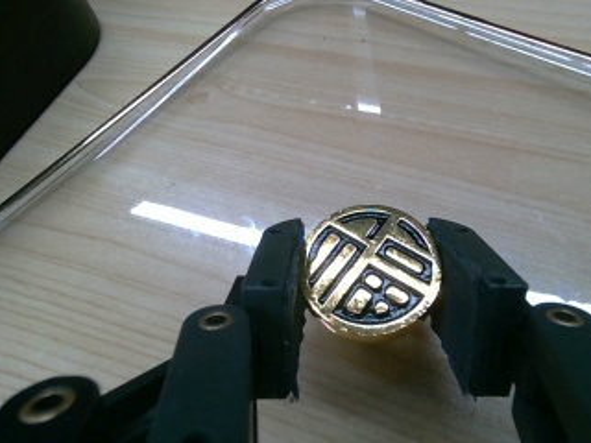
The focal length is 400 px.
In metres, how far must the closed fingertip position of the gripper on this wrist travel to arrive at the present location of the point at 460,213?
0.043

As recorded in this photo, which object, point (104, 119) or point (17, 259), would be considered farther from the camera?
point (104, 119)

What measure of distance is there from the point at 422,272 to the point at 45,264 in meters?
0.129

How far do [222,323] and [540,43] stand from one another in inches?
7.09

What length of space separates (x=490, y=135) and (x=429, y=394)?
0.096 m

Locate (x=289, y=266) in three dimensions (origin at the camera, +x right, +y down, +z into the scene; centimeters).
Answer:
(-0.1, 0.9, 7.7)

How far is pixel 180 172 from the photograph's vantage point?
0.157 metres

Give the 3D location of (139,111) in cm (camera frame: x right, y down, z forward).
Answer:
(-6.6, -4.7, 17.7)

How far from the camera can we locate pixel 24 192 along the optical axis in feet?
0.534

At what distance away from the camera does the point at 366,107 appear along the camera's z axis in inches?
6.31

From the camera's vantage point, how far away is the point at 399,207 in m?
0.136

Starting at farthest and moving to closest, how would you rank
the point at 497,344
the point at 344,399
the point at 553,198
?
1. the point at 553,198
2. the point at 344,399
3. the point at 497,344

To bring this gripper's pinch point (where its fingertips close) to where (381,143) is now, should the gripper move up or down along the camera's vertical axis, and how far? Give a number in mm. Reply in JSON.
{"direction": "up", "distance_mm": 36}

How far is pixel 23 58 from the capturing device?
0.559 feet

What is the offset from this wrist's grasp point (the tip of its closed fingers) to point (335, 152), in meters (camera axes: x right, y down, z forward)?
(-0.003, -0.033, 0.040)

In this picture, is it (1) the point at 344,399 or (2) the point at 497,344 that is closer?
(2) the point at 497,344

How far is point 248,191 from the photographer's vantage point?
14.8cm

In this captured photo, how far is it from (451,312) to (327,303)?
0.082ft

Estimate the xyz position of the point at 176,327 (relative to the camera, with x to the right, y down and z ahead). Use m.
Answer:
(-0.036, 0.033, 0.126)

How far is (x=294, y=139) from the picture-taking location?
0.157 metres

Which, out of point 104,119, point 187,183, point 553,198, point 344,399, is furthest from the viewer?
point 104,119

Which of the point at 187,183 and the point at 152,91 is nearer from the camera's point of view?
the point at 187,183

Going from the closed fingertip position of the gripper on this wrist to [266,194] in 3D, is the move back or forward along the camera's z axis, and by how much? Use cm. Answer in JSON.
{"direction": "forward", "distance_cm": 3.5}

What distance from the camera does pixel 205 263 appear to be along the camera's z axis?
0.447 ft

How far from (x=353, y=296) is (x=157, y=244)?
0.281ft

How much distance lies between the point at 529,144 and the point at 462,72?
44mm

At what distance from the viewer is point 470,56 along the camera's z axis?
167 mm
